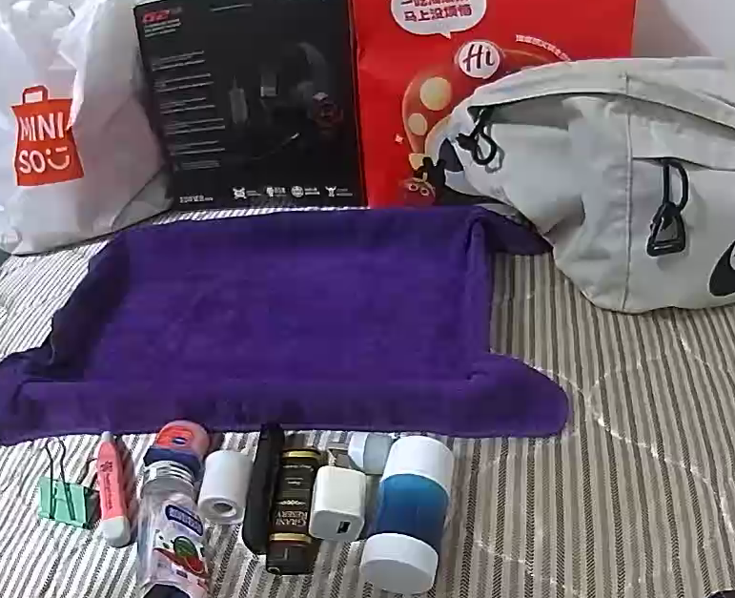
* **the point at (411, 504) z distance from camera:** 266 millimetres
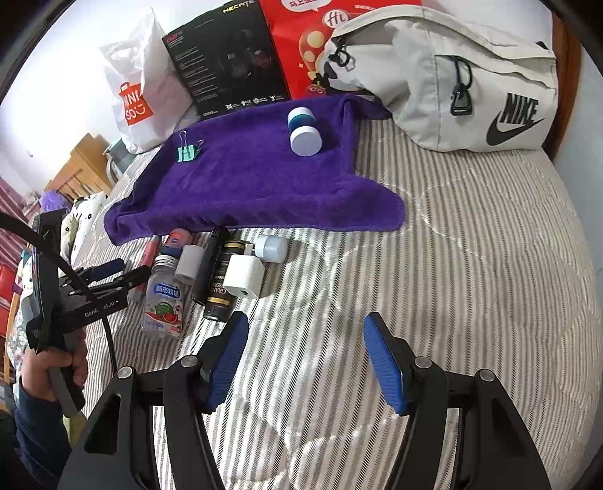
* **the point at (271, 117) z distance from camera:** 304 millimetres
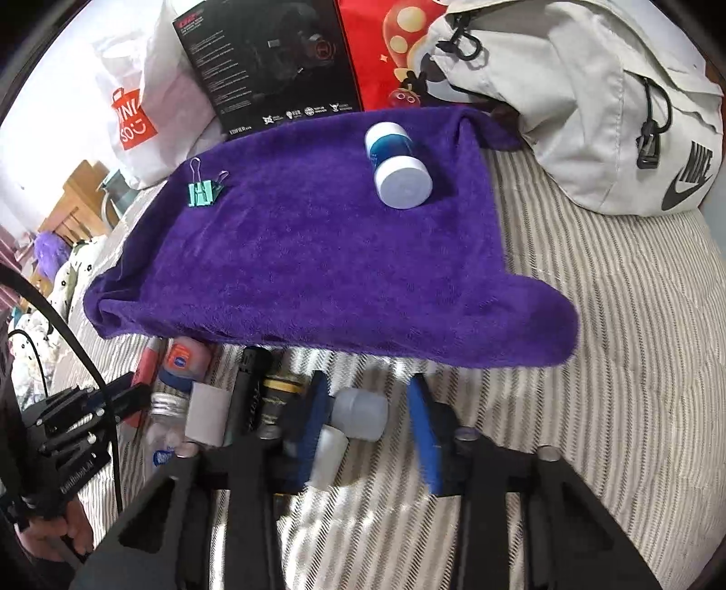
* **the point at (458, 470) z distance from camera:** 68 millimetres
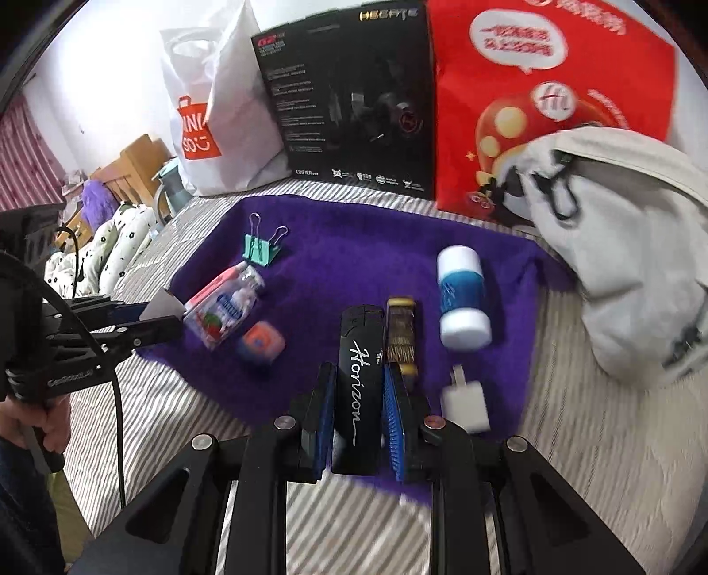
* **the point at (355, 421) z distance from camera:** 106 millimetres
